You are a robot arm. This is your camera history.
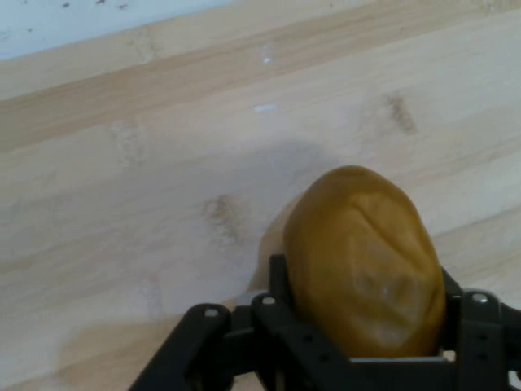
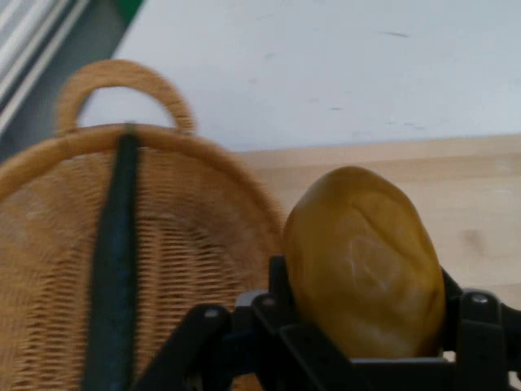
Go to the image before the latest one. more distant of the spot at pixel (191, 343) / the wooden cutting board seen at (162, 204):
The wooden cutting board seen at (162, 204).
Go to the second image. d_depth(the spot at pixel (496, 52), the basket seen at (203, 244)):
11.6cm.
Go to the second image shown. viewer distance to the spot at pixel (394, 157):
45.6cm.
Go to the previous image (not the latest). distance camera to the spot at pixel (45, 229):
21.3cm.
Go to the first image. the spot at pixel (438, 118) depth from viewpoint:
24.2cm.
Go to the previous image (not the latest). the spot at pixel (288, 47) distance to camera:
24.7cm.
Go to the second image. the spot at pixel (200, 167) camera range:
38.9cm.
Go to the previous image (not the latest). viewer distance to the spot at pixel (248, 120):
23.5cm.
